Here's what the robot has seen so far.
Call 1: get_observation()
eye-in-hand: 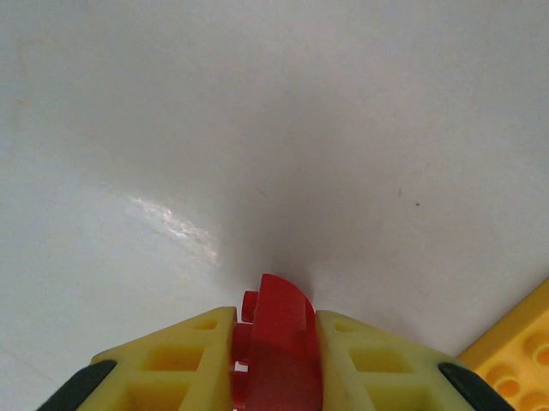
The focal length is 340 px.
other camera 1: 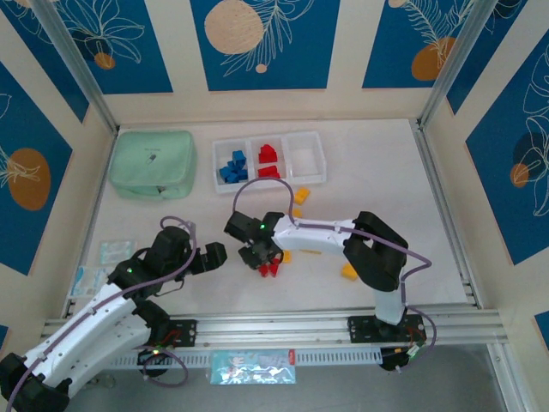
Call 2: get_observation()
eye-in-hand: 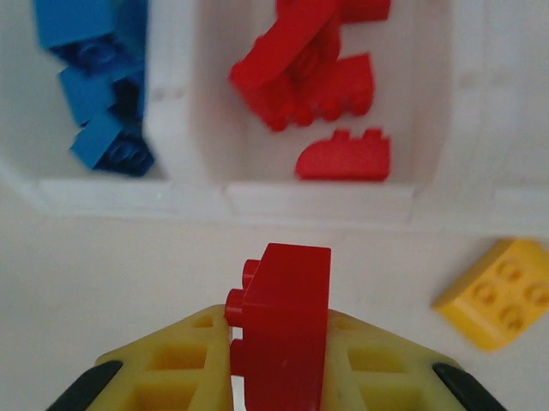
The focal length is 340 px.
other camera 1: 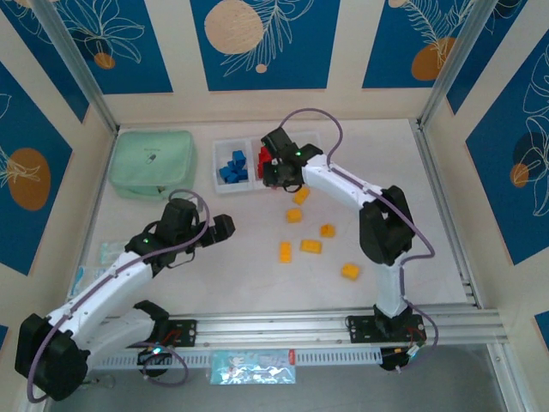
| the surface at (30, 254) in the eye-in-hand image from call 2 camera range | 26 cm |
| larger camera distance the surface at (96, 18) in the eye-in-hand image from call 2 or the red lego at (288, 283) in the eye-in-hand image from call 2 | The surface at (96, 18) in the eye-in-hand image from call 2 |
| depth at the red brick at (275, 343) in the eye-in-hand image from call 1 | 8 cm |
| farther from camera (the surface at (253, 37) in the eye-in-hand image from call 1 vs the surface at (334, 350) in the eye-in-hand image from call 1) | The surface at (253, 37) in the eye-in-hand image from call 1 |
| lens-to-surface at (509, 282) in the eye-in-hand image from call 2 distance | 16 cm |
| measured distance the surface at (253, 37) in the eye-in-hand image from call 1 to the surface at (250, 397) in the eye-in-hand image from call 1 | 10 cm |
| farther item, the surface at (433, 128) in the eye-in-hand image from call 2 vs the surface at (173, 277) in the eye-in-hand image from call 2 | The surface at (173, 277) in the eye-in-hand image from call 2 |
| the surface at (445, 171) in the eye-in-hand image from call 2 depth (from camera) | 13 cm |
